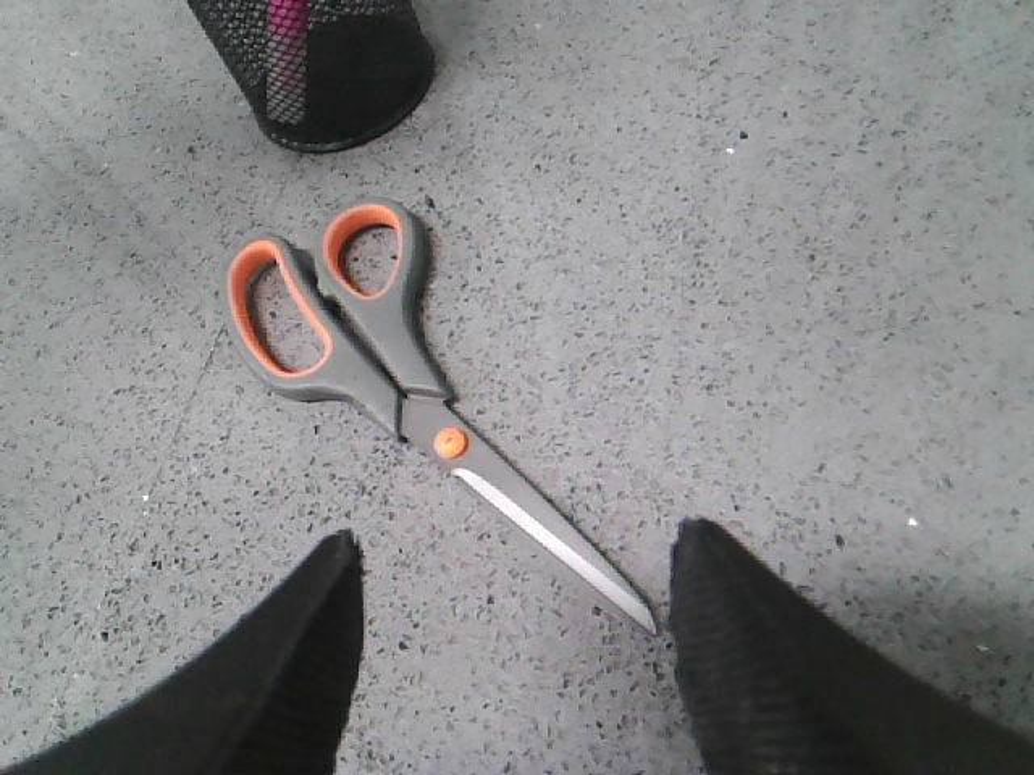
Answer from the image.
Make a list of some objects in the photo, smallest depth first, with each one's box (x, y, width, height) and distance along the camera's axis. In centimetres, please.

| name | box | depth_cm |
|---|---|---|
| gray orange scissors | [226, 199, 430, 434] | 26.7 |
| pink pen | [267, 0, 43, 124] | 30.9 |
| black mesh pen holder | [187, 0, 246, 152] | 31.9 |

